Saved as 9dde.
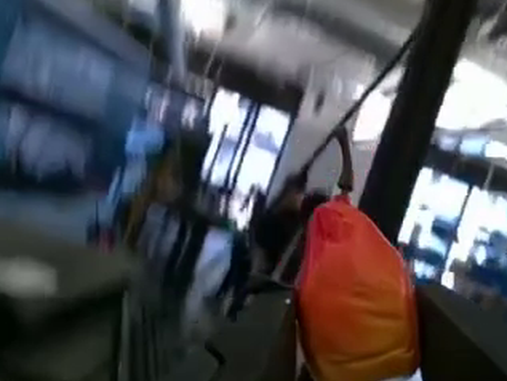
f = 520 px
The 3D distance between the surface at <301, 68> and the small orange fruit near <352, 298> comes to 4.5m.
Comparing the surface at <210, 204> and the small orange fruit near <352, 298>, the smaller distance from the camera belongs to the small orange fruit near <352, 298>.
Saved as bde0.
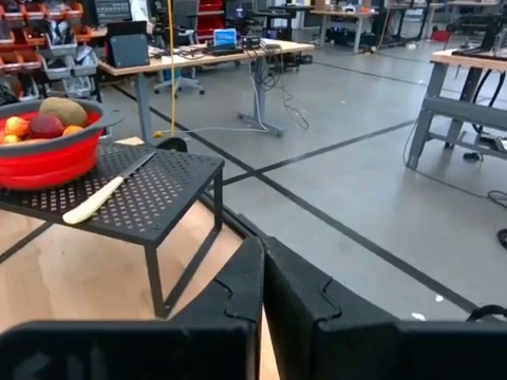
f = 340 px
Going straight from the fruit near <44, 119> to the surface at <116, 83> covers 4.7m.
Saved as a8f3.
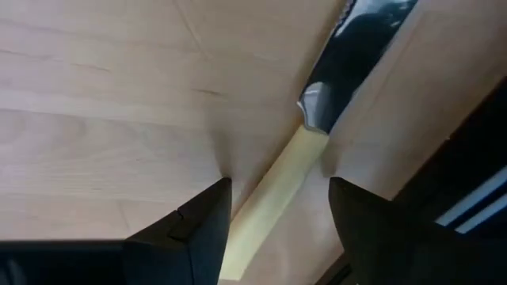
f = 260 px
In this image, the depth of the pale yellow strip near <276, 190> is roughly 0.1m.
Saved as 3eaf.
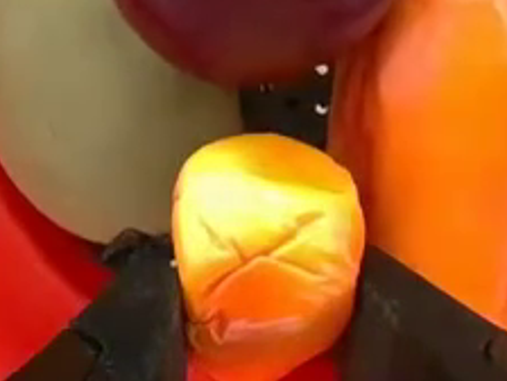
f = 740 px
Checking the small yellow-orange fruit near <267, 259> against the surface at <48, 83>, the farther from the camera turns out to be the surface at <48, 83>.
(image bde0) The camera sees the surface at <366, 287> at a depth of 1.7m.
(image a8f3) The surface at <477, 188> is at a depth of 0.1m.
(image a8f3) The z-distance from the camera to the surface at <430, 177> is 0.1m.
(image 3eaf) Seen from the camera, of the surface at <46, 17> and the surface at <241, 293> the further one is the surface at <46, 17>.
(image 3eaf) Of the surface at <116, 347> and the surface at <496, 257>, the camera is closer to the surface at <116, 347>.
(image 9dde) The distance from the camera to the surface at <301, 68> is 4.4m.
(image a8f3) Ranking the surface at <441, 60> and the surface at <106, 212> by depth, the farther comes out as the surface at <106, 212>.
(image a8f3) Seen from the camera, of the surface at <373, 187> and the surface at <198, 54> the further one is the surface at <373, 187>.
